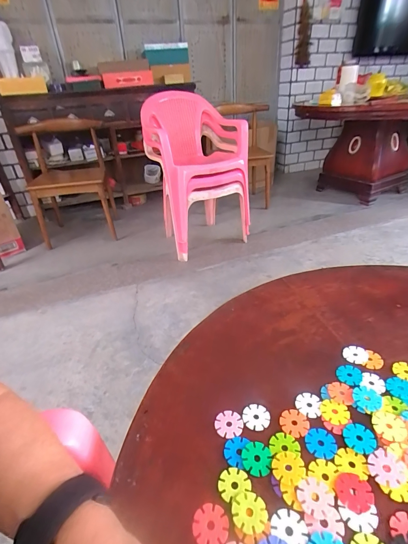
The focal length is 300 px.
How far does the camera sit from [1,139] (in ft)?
6.240

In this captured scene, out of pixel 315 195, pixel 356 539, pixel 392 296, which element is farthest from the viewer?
pixel 315 195

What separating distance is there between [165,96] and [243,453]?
1673mm

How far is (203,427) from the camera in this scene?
344 millimetres

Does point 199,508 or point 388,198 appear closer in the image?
point 199,508

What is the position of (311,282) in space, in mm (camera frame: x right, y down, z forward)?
(206, 19, 571)

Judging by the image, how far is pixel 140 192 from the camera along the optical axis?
2.389 m

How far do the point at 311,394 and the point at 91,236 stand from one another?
6.333 ft

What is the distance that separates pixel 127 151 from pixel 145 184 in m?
0.285

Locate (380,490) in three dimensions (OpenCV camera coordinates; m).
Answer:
(0.167, 0.206, 0.281)

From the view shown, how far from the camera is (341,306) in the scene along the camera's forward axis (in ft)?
1.673

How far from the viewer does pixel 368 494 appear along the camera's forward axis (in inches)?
10.84

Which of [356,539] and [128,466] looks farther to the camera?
[128,466]

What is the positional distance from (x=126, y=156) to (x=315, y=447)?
2214mm

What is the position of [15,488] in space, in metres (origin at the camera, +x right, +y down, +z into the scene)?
(-0.137, 0.157, 0.215)

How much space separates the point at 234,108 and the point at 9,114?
1.417 metres

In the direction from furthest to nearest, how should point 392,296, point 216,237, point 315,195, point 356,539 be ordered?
point 315,195
point 216,237
point 392,296
point 356,539

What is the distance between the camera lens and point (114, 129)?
210.9 cm

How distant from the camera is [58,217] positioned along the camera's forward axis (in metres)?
2.084

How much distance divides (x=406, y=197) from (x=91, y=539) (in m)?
2.468

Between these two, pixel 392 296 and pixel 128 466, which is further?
pixel 392 296

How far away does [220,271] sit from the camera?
5.189ft

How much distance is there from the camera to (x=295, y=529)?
0.259 meters
